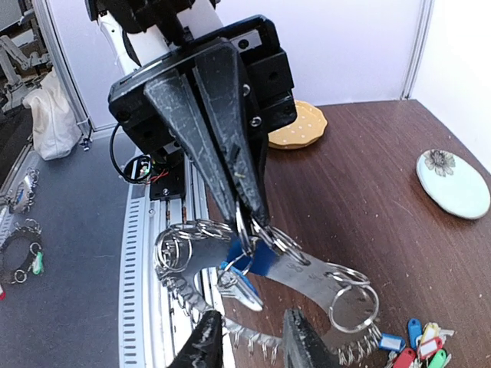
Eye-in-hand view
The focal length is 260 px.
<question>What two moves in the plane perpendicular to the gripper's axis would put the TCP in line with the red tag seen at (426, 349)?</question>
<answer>24.5 centimetres right, 22.5 centimetres down.</answer>
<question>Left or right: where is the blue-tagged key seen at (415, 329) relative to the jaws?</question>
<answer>Right.</answer>
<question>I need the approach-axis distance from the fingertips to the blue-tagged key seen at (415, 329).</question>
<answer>Roughly 10.9 centimetres.</answer>
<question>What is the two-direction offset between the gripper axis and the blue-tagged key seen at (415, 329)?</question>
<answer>23.6 centimetres right, 21.6 centimetres down.</answer>
